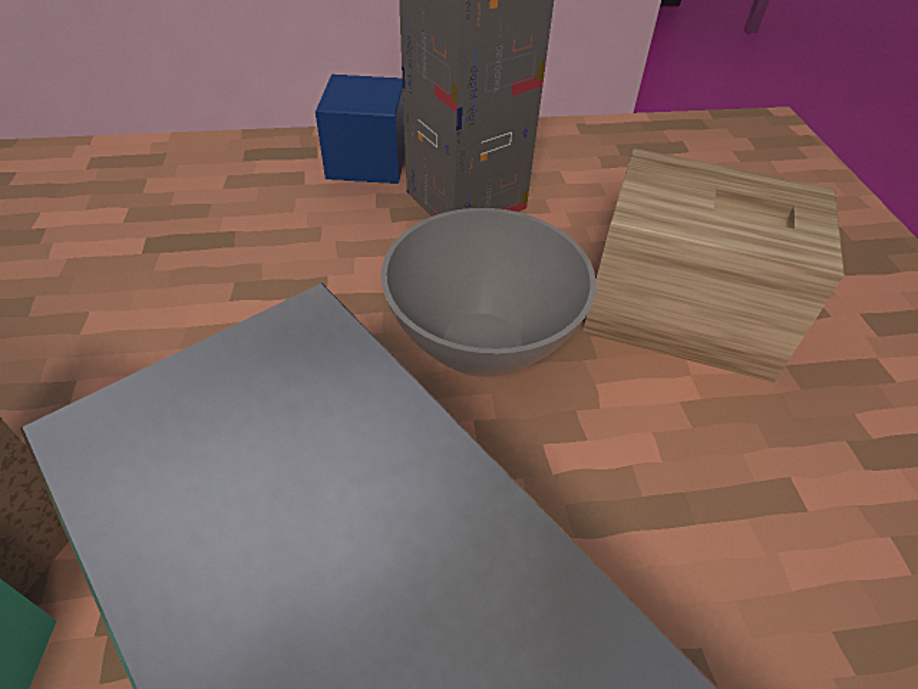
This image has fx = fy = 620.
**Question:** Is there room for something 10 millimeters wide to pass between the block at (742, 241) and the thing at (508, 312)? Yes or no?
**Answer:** No

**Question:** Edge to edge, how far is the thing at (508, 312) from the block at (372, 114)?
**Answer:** 97 millimeters

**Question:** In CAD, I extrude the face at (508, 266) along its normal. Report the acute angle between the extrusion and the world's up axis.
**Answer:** 59 deg

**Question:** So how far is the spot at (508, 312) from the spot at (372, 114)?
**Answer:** 147 millimeters

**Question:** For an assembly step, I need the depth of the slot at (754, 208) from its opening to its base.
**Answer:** 8 millimeters

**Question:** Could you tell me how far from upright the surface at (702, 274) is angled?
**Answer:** 0 deg

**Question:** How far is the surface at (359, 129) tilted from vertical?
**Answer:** 0 deg

